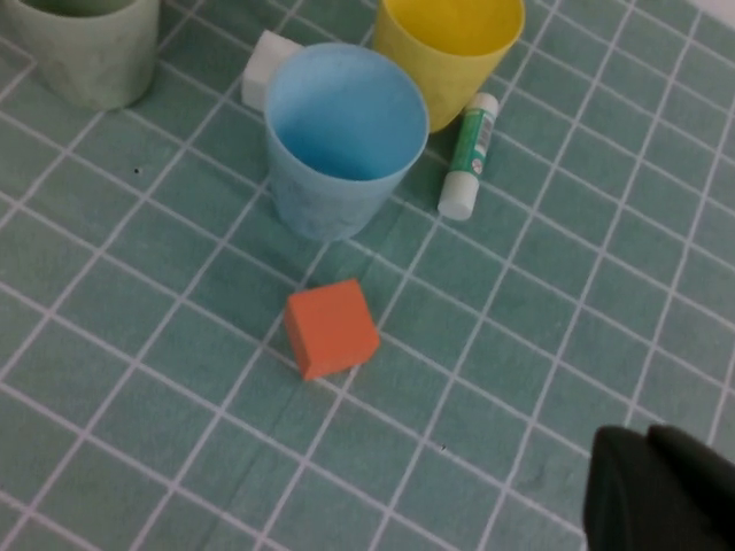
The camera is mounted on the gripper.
How far off is the light blue cup at x=343, y=138 from whoever took this picture in centimetres? Leave out the unit.
Answer: 39.1
How far off is the surface at x=242, y=418 from whoever took this picture in centimetres? Leave out the unit.
Answer: 35.1
How far off is the surface at x=389, y=137 from whoever took this picture in centimetres? Leave out the unit.
Answer: 36.8
How far off is the glue stick at x=469, y=155 from whoever took this picture in centimetres? Leave out the unit.
Answer: 41.7
How far off is the surface at x=86, y=56 from whoever took this picture in centimetres? Leave out the unit.
Answer: 34.2
How far off is the surface at x=144, y=245 from whoever took this picture in centimetres? Leave out the unit.
Answer: 37.4
Estimate the distance between the camera and the surface at x=654, y=160. [centimetres] Leave out the unit.
Answer: 47.5
Estimate the distance between the camera and the surface at x=681, y=183. [centimetres] Leave out the unit.
Answer: 47.3
